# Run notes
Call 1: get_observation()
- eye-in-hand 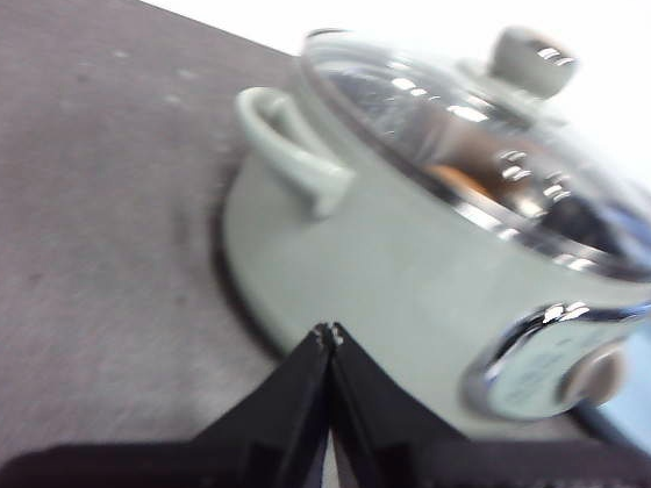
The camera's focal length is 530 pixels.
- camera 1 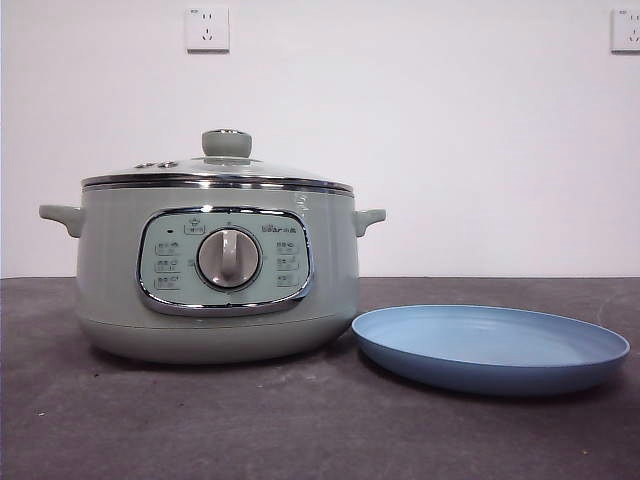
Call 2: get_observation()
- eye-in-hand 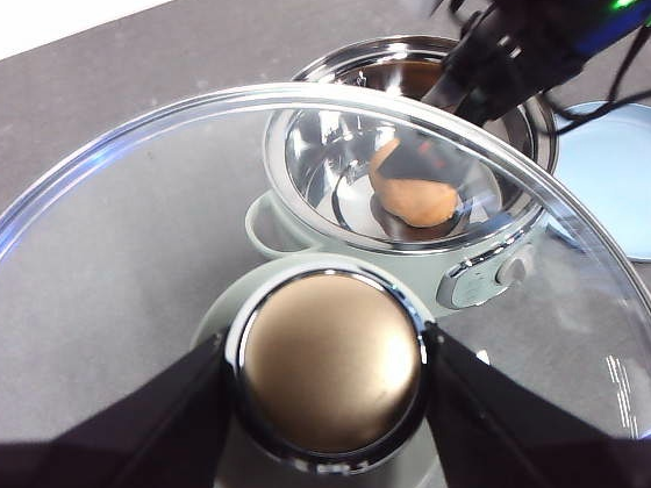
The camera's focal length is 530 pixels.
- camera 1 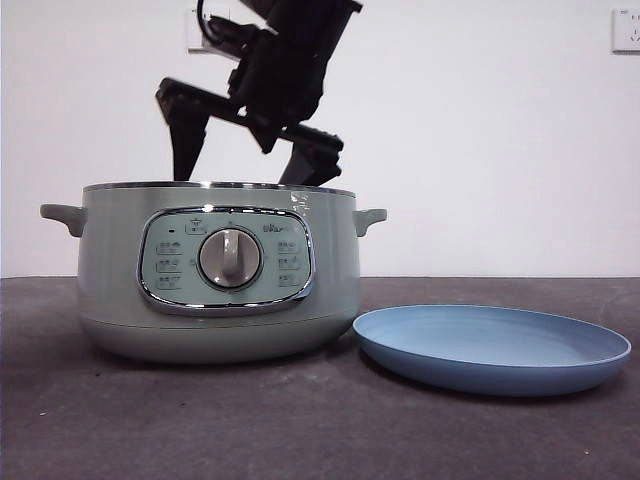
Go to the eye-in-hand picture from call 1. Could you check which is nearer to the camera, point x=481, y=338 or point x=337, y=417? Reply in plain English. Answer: Point x=337, y=417, by the look of it.
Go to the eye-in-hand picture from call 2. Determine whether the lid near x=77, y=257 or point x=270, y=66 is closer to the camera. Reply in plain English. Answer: The lid near x=77, y=257, by the look of it.
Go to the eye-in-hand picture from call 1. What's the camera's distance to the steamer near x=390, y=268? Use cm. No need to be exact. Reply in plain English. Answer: The depth is 23 centimeters.
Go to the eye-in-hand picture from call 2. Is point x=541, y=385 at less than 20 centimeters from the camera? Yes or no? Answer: No.
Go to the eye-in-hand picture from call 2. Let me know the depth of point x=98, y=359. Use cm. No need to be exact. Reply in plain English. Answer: Roughly 50 centimeters from the viewpoint.
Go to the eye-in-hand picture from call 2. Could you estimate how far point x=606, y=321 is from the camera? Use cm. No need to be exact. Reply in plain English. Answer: The camera is 47 centimeters from point x=606, y=321.
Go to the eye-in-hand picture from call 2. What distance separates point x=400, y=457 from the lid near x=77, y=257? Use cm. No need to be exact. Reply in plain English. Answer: About 52 centimeters apart.
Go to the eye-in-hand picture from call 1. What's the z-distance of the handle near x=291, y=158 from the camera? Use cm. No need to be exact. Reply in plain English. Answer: Estimated at 22 centimeters.
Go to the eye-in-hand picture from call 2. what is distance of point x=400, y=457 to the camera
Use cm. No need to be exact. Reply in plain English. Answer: It's roughly 12 centimeters from the lens.
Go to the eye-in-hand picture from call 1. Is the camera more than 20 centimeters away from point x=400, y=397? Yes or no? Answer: No.
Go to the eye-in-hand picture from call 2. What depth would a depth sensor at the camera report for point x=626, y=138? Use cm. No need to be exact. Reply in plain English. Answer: Approximately 57 centimeters.
